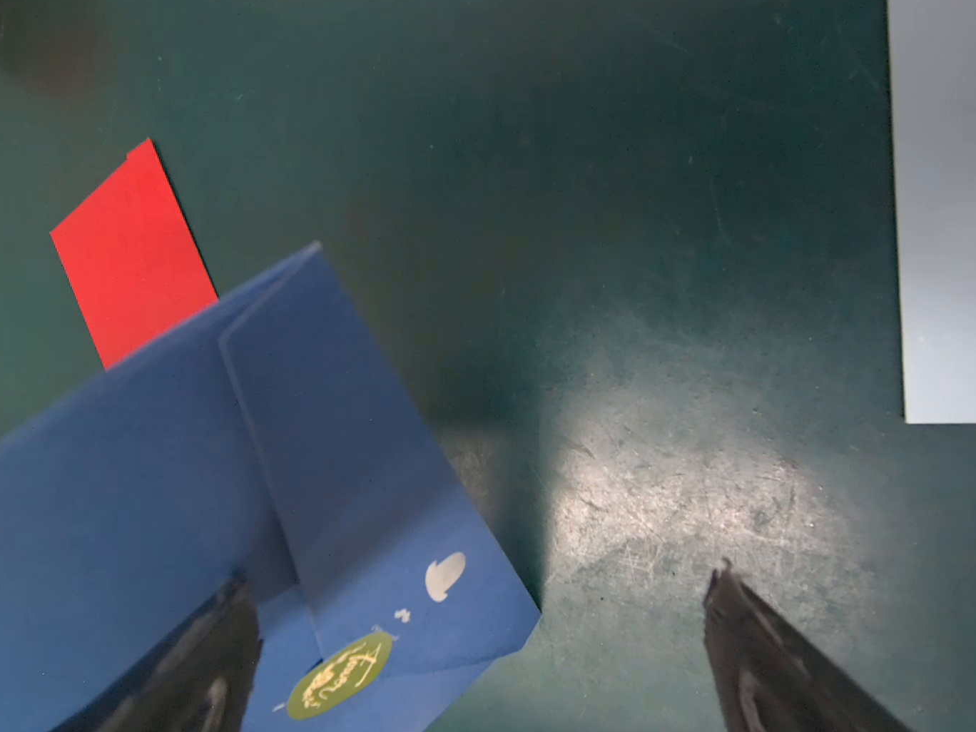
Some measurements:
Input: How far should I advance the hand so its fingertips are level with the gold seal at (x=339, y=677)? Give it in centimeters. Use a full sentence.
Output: For the fingertips to be even with the gold seal at (x=339, y=677), the arm must advance 1.8 cm.
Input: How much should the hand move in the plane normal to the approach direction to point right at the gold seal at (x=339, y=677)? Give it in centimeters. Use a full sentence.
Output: Move the gripper 3.8 cm to the left and 5.2 cm down.
